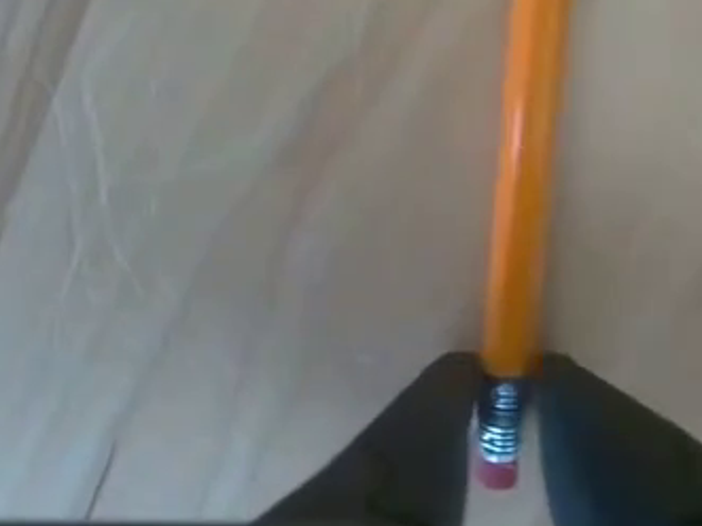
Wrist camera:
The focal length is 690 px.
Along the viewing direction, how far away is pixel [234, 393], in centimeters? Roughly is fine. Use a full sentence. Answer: In this image, the depth of pixel [234, 393] is roughly 9 centimeters.
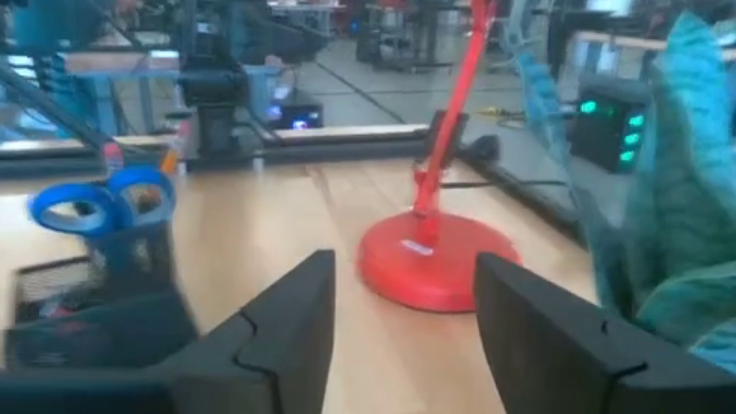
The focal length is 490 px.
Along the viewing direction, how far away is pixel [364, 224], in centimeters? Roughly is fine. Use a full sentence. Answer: In this image, the depth of pixel [364, 224] is roughly 57 centimeters.
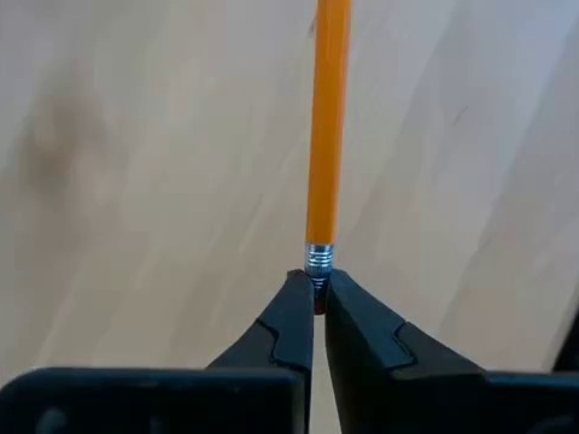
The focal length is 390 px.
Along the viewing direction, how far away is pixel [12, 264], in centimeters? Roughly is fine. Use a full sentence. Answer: In this image, the depth of pixel [12, 264] is roughly 15 centimeters.
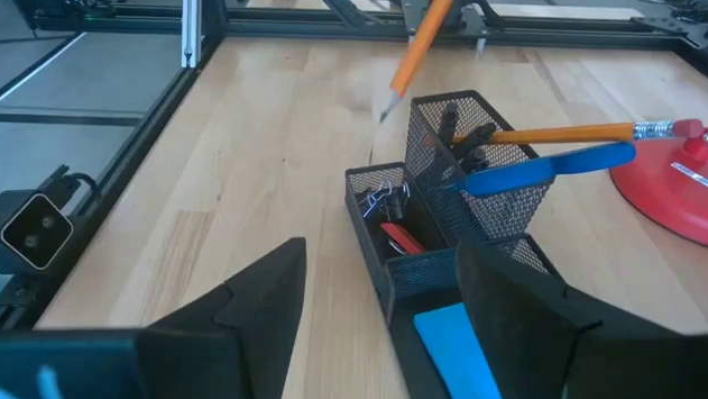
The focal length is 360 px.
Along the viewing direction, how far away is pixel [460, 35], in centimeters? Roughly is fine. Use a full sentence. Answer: In this image, the depth of pixel [460, 35] is roughly 58 centimeters.
